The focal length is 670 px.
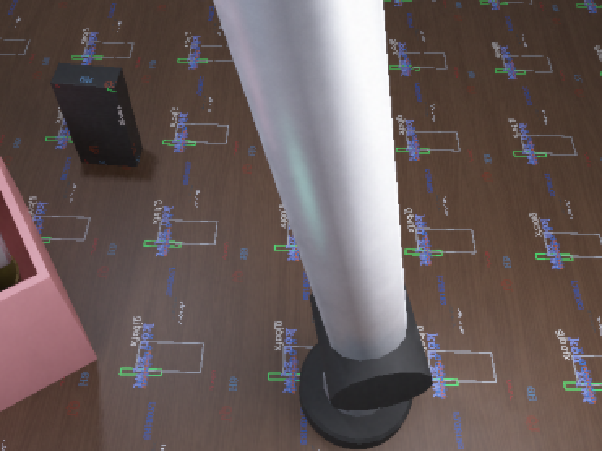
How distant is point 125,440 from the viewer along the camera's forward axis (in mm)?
804

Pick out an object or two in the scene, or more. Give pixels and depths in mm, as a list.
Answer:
- box (98, 114): 916 mm

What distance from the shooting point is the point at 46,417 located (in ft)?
2.67

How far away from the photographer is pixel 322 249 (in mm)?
456

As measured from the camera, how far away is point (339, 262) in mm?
467

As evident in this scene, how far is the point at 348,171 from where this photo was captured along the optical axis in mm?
375

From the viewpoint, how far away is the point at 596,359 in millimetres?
875

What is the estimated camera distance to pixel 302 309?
35.43 inches

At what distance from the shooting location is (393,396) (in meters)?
0.69
